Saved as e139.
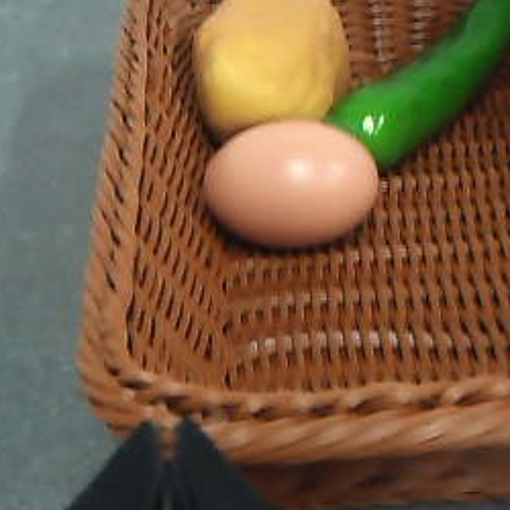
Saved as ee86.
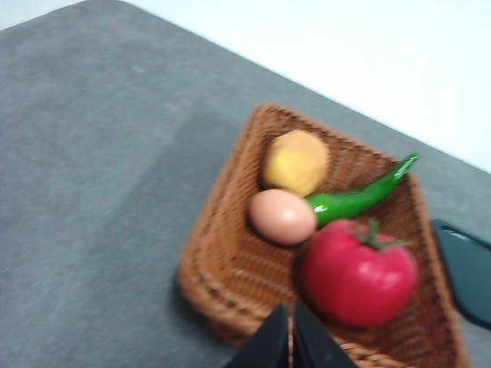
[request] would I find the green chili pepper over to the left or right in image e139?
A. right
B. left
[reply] A
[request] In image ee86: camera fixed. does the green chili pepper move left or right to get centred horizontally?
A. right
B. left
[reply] B
